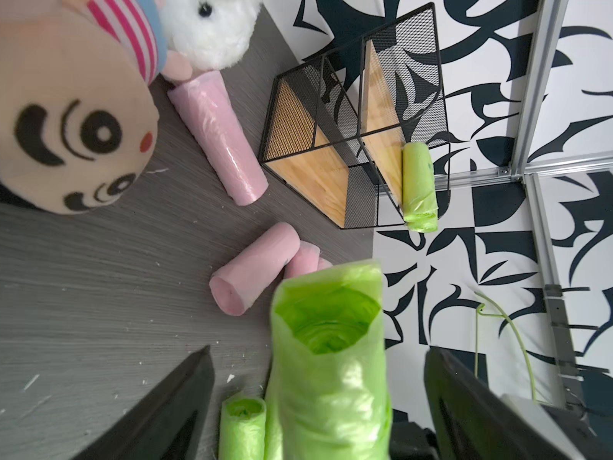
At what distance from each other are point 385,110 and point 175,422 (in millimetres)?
422

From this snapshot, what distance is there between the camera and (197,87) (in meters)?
0.247

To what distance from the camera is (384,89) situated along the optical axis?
1.305 ft

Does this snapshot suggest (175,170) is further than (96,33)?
Yes

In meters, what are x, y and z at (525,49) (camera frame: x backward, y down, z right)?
(-0.459, -0.319, 0.413)

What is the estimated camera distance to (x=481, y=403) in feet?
0.230

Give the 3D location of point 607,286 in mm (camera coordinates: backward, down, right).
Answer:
(-587, 126, 711)

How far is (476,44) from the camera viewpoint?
0.468 meters

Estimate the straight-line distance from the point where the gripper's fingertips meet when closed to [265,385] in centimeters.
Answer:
33.5

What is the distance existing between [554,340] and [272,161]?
2.487 ft

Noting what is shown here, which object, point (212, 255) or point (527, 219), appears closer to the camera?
point (212, 255)

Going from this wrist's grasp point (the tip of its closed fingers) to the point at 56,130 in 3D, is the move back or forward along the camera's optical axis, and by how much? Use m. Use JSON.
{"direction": "forward", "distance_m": 0.025}

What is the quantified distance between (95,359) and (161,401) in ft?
0.639

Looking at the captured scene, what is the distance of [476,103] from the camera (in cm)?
58.4

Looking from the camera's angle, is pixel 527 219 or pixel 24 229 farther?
pixel 527 219

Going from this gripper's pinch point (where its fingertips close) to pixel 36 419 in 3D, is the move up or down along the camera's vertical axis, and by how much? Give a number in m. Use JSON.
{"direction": "down", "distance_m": 0.073}

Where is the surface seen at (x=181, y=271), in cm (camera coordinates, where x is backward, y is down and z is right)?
(-27.7, 4.1, -13.1)

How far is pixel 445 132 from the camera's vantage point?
67.9cm

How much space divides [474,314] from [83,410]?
0.811 meters

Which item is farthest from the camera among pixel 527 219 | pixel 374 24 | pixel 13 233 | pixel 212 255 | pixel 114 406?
pixel 527 219

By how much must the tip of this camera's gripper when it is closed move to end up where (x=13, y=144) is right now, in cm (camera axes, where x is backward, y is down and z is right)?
(-1.9, -8.3, -13.2)

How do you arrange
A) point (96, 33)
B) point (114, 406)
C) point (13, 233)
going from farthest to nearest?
point (114, 406), point (13, 233), point (96, 33)

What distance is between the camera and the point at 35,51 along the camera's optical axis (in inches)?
4.21

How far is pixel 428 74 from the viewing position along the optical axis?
0.534m

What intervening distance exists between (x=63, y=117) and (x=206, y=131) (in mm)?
156

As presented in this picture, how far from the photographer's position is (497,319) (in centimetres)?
67.4

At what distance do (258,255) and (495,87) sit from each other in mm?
611
